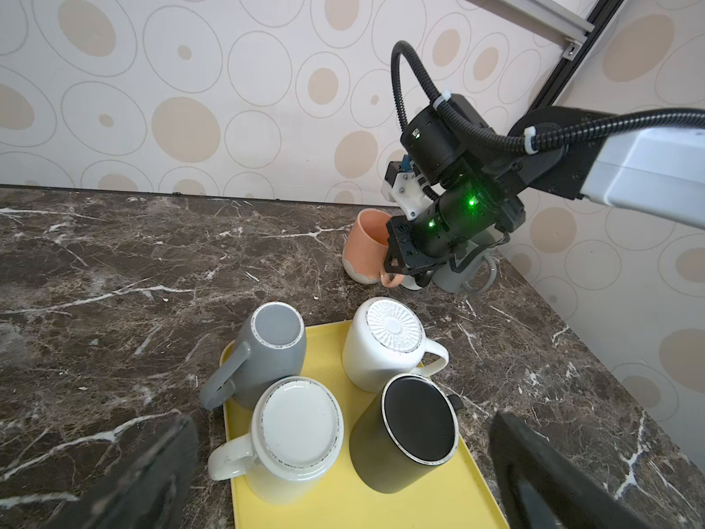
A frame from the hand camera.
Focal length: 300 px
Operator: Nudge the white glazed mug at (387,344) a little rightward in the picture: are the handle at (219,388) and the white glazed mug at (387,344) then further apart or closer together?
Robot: further apart
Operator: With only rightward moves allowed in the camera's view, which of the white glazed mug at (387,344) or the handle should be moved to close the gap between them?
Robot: the handle
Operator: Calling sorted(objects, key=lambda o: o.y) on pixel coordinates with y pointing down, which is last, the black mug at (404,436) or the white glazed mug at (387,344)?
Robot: the black mug
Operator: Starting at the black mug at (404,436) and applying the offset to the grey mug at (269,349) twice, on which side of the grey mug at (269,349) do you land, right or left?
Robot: left
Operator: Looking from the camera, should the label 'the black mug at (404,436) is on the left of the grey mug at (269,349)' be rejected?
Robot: yes
